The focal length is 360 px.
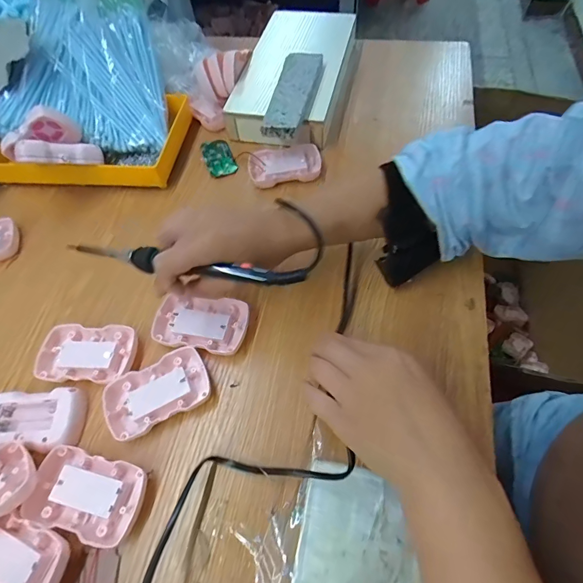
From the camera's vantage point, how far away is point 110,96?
45.7cm

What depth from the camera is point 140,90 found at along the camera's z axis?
0.464 m

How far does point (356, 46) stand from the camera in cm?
55.2

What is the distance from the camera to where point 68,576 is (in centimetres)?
26.5

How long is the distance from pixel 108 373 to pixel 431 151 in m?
0.344

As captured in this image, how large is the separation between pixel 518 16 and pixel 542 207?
213.0cm

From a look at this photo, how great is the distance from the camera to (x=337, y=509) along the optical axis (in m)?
0.272

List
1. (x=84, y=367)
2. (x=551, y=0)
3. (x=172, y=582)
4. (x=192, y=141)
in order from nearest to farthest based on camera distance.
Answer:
(x=172, y=582)
(x=84, y=367)
(x=192, y=141)
(x=551, y=0)

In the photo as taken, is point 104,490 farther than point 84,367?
No

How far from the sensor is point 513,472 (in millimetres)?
362

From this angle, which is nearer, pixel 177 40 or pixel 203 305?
pixel 203 305

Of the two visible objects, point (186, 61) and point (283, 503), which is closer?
point (283, 503)

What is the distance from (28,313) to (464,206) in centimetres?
44.4

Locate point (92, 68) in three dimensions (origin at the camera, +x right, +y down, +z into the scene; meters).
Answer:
(-0.252, -0.283, 0.455)

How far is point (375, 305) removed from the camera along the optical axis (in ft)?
1.152

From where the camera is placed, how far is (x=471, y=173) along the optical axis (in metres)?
0.288

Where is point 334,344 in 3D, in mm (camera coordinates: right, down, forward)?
(33, 40, 280)

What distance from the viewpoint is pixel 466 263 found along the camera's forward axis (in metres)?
0.358

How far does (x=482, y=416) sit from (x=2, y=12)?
2.485 ft

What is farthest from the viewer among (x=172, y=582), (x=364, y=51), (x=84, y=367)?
(x=364, y=51)

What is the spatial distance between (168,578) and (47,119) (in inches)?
18.21

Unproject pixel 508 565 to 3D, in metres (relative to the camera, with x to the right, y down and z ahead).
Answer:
(0.099, 0.125, 0.169)

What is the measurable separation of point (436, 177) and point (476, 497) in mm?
222
